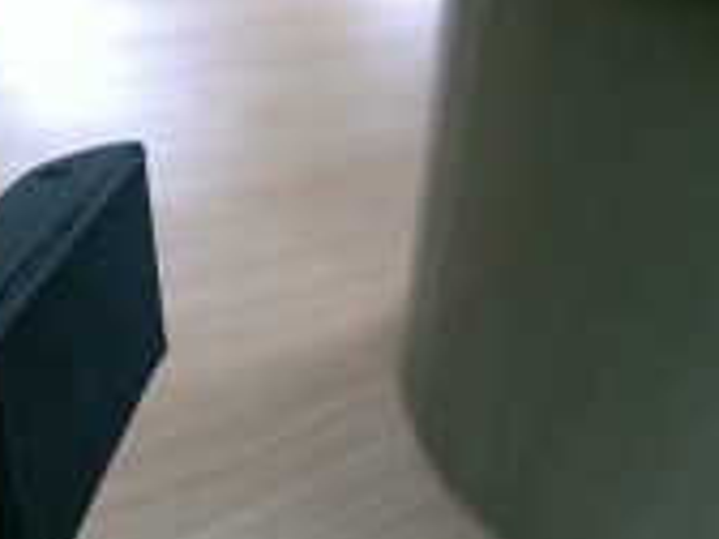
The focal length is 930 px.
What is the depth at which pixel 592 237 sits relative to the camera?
0.635 feet

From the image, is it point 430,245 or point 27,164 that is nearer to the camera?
point 430,245

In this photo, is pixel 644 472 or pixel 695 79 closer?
pixel 695 79

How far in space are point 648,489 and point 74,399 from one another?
17.8cm

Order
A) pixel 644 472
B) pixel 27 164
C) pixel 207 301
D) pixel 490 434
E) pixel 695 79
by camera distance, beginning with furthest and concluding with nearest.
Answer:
1. pixel 27 164
2. pixel 207 301
3. pixel 490 434
4. pixel 644 472
5. pixel 695 79

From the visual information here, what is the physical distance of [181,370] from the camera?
12.13 inches

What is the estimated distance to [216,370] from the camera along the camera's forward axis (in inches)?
12.19

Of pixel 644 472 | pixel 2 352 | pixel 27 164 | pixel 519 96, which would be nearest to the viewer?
pixel 2 352

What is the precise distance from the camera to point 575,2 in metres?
0.168

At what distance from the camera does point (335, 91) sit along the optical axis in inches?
17.71

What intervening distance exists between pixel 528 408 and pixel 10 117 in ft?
0.873

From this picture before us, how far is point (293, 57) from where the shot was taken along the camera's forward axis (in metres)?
0.470

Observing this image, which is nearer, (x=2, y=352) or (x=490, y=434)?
(x=2, y=352)

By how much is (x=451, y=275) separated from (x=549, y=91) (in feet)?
0.243

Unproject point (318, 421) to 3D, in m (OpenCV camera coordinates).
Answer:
(-0.012, 0.048, 0.299)

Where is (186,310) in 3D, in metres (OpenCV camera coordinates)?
(-0.059, 0.014, 0.328)

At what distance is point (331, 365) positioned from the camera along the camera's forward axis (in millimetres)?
317

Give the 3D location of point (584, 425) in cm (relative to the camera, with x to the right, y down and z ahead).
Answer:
(5.6, 3.8, 22.7)

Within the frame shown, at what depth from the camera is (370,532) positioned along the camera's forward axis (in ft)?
0.892

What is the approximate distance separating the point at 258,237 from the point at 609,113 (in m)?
0.206

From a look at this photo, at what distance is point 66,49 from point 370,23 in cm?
16.1

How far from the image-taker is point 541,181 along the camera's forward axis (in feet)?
0.646

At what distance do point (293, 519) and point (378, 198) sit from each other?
0.158 metres
